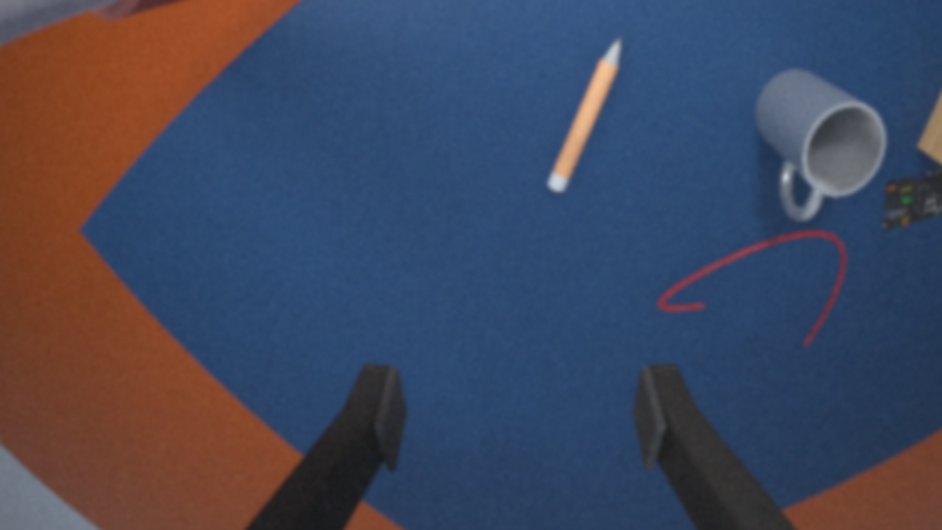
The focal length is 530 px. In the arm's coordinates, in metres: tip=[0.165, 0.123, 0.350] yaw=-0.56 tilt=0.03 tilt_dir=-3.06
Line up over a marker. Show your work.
Marker: at (584, 119)
Spot straight below the gripper: (528, 94)
Offset right in the picture ≈ 0.040 m
Offset up in the picture ≈ -0.014 m
Picture right, in the arm's axes = (cos(yaw), sin(yaw)) = (cos(-0.56), sin(-0.56)) = (0.847, -0.531)
Picture up, in the arm's axes = (-sin(yaw), cos(yaw)) = (0.531, 0.847)
Move = offset right · picture right + offset up · picture up = 0.040 · (0.847, -0.531) + (-0.014) · (0.531, 0.847) = (0.026, -0.033) m
Goal = tip + move = (0.165, 0.123) + (0.026, -0.033) = (0.191, 0.090) m
Length of the move = √(0.026² + (-0.033)²) = 0.042 m
Already lined up (within 0.02 m)? 0.042 ≥ 0.02, so no
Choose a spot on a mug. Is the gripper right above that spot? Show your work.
Mug: at (833, 146)
Spot straight below the gripper: (528, 94)
Offset right in the picture ≈ 0.236 m
Offset up in the picture ≈ -0.020 m
Picture right, in the arm's axes = (cos(yaw), sin(yaw)) = (cos(-0.56), sin(-0.56)) = (0.847, -0.531)
Picture up, in the arm's axes = (-sin(yaw), cos(yaw)) = (0.531, 0.847)
Move = offset right · picture right + offset up · picture up = 0.236 · (0.847, -0.531) + (-0.020) · (0.531, 0.847) = (0.189, -0.142) m
Goal = tip + move = (0.165, 0.123) + (0.189, -0.142) = (0.354, -0.019) m
Length of the move = √(0.189² + (-0.142)²) = 0.236 m
Lined up (within 0.02 m)? 0.236 ≥ 0.02, so no
